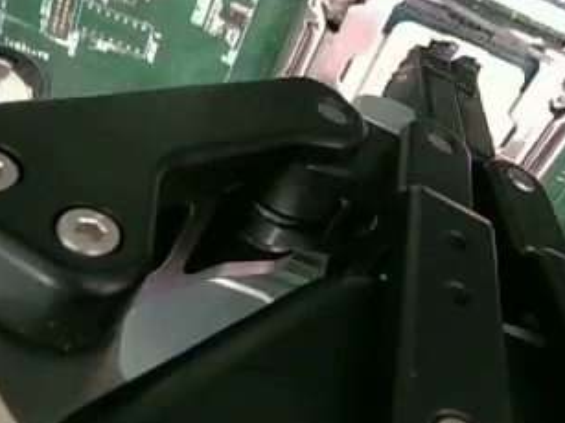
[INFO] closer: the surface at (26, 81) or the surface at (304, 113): surface at (304, 113)
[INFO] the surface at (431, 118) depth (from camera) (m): 0.13
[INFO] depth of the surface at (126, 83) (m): 0.22
